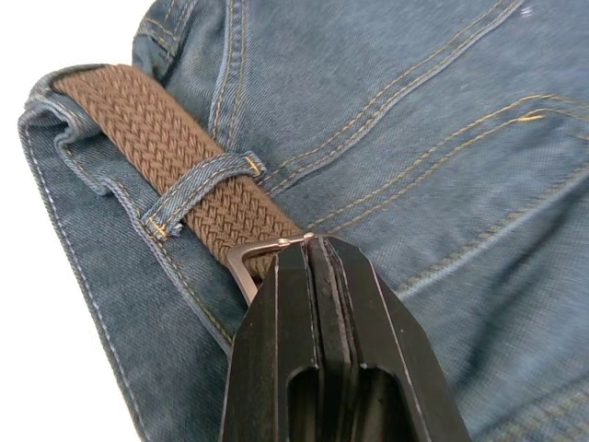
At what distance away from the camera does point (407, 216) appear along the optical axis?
0.393 ft

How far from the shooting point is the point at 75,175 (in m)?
0.12

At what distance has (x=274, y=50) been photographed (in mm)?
153

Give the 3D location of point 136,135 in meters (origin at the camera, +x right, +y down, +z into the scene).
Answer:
(-0.051, -0.026, 0.115)

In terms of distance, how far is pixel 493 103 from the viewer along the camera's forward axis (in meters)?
0.14

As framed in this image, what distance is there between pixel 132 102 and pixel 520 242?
0.13 m

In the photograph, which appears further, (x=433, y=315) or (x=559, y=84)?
(x=559, y=84)

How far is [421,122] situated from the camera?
13.8 cm

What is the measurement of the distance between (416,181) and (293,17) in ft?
0.32

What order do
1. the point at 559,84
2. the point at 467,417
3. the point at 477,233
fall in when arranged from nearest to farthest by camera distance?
1. the point at 467,417
2. the point at 477,233
3. the point at 559,84

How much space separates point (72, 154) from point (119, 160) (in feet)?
0.05

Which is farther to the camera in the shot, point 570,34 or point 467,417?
point 570,34

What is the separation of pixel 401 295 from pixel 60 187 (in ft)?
0.40

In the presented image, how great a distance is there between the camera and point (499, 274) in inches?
4.20

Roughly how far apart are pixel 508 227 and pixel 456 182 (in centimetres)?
2.3

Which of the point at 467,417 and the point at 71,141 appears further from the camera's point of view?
the point at 71,141

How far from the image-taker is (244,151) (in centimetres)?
13.1

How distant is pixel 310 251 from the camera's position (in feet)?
0.26

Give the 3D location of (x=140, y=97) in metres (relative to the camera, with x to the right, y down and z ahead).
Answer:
(-0.051, -0.040, 0.120)

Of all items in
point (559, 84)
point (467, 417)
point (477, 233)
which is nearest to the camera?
point (467, 417)

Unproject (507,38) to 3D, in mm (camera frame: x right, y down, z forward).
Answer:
(94, -79, 158)

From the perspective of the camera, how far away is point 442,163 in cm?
12.9
